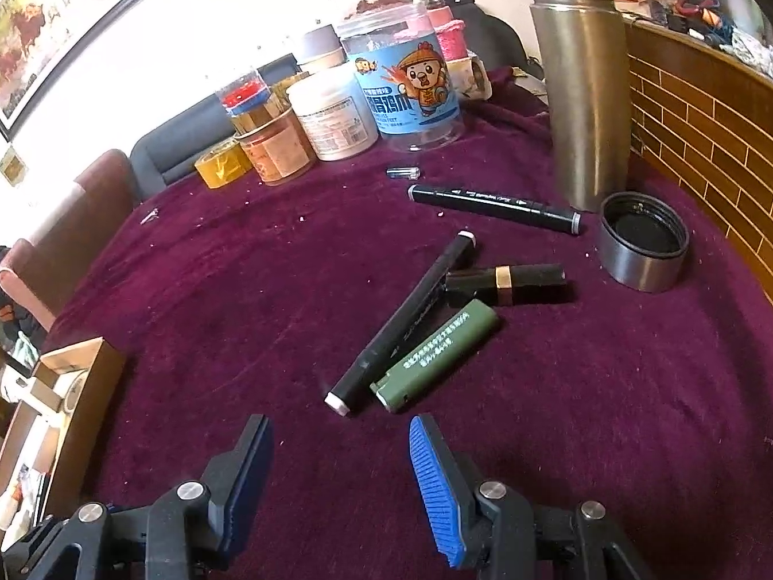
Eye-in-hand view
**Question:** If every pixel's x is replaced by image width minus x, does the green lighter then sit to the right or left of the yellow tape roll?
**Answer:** Left

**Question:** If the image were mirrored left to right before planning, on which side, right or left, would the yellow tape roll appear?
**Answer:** Right

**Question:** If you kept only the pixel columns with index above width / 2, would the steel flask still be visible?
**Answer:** Yes

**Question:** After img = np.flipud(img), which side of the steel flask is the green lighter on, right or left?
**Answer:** Left

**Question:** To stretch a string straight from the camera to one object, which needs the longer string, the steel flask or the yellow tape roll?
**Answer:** The yellow tape roll

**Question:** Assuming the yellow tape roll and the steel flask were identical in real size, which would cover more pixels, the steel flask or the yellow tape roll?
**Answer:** The steel flask

